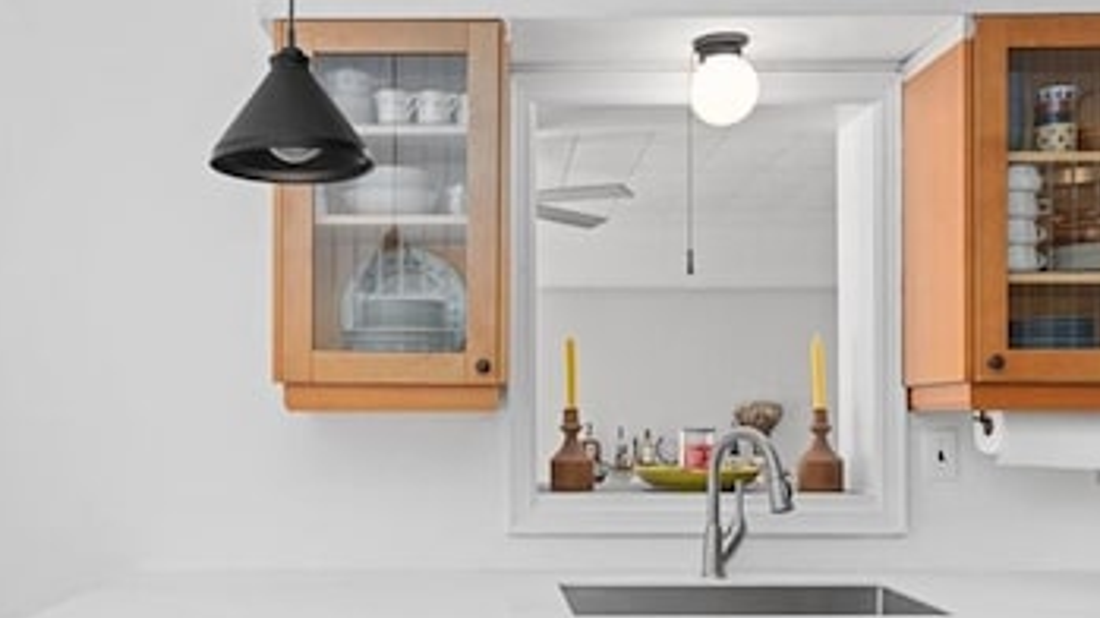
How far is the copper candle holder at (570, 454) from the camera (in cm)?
299.6
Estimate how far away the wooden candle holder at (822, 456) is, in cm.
298.2
